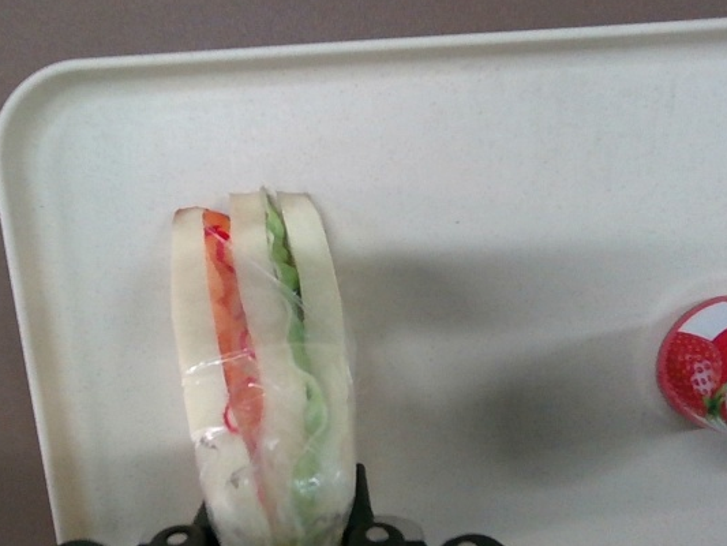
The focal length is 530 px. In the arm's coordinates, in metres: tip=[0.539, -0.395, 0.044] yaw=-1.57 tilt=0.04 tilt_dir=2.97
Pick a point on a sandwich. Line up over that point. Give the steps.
Sandwich: pixel (268, 371)
Spot straight below the gripper: (285, 466)
Gap right in the image ~ -0.001 m
Gap up in the image ~ 0.042 m
Image right, in the arm's axes = (cos(yaw), sin(yaw)) = (cos(-1.57), sin(-1.57)) = (0.001, -1.000)
Image up, in the arm's axes = (-sin(yaw), cos(yaw)) = (1.000, 0.001)
Move = gap right * image right + gap up * image up = -0.001 * (0.001, -1.000) + 0.042 * (1.000, 0.001) = (0.042, 0.001) m
Target = tip + move = (0.539, -0.395) + (0.042, 0.001) = (0.581, -0.394) m
Distance to move = sqrt(0.042**2 + 0.001**2) = 0.042 m
Lined up before the move (within 0.02 m)? 0.042 >= 0.02, so no
